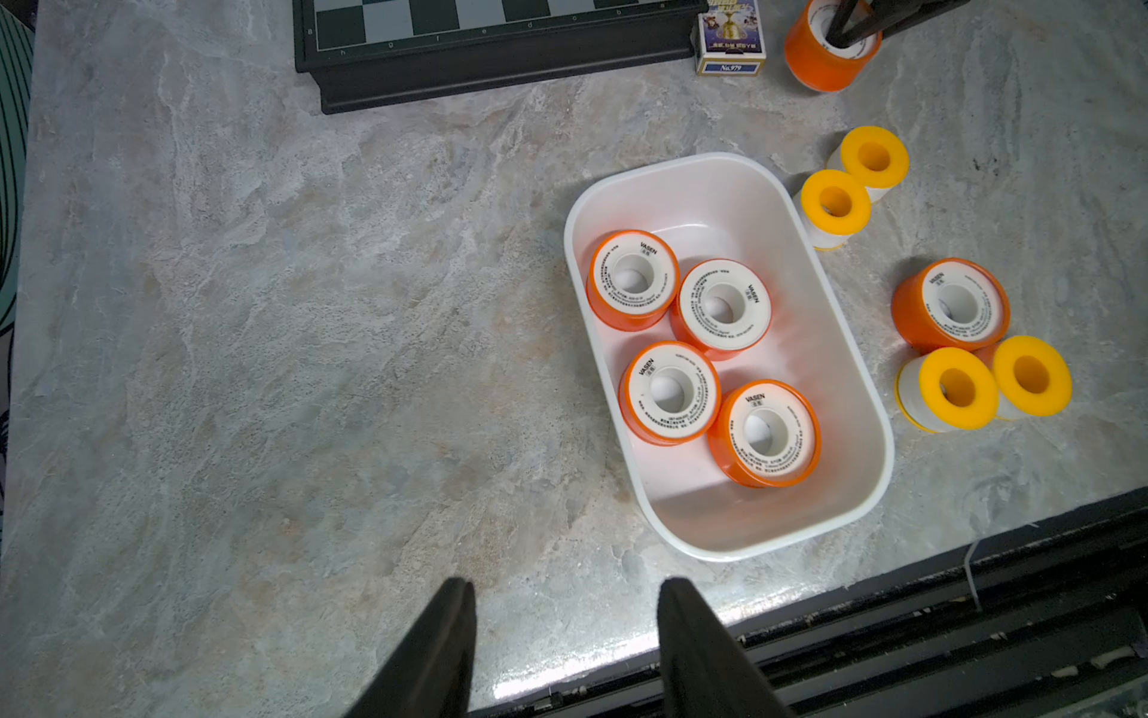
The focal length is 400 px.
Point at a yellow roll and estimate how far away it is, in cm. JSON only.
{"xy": [946, 387], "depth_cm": 31.1}
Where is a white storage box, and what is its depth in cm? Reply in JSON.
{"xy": [711, 203], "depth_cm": 32.1}
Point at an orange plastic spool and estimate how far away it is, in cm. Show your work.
Position in the image: (950, 303)
Endpoints: (949, 258), (952, 346)
Size in the image = sqrt((952 - 949)**2 + (346 - 258)**2) = 88 px
Physical size ~ 6.9 cm
Distance = focal length * physical size / size in the image = 400 * 6.9 / 88 = 31.4 cm
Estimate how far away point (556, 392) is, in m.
0.312
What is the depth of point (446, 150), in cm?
36.2
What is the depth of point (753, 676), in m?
0.064
